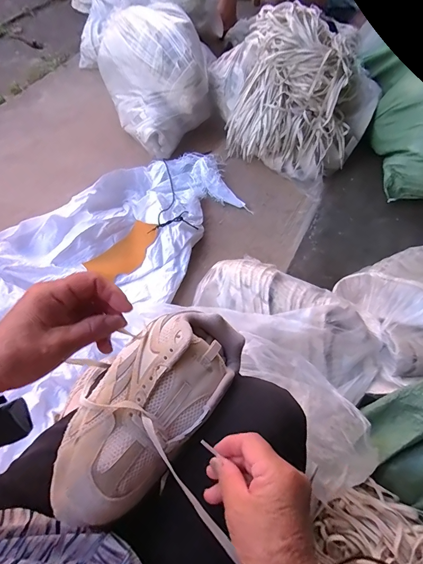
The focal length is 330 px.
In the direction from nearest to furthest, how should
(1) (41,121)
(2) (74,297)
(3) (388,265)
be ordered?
(2) (74,297)
(3) (388,265)
(1) (41,121)

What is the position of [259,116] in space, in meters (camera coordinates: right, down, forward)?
(0.147, -0.503, 1.023)

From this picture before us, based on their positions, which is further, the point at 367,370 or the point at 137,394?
the point at 367,370

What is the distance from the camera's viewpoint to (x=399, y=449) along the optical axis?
0.58m

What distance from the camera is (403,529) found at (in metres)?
0.52

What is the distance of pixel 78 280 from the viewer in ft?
0.94

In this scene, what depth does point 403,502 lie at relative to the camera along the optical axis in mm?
576

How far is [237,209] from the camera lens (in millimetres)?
1055

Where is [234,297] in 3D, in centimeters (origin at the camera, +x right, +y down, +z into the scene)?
(5.5, 3.8, 77.6)

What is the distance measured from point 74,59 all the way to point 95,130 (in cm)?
46.9

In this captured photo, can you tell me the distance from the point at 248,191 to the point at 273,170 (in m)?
0.11

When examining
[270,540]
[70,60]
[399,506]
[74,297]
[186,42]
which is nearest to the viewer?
[270,540]

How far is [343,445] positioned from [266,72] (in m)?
1.03

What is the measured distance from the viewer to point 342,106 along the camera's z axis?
3.646 ft

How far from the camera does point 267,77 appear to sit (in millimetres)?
1031

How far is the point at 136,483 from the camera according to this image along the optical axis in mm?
318

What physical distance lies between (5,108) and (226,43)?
0.93 metres

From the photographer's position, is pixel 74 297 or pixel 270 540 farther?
pixel 74 297

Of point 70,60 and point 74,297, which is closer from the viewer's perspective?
point 74,297

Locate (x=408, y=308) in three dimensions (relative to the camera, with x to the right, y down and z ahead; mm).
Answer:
(402, 54, 669)

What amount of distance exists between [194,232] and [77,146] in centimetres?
60.8

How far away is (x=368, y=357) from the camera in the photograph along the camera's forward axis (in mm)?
655

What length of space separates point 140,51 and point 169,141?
0.27 metres
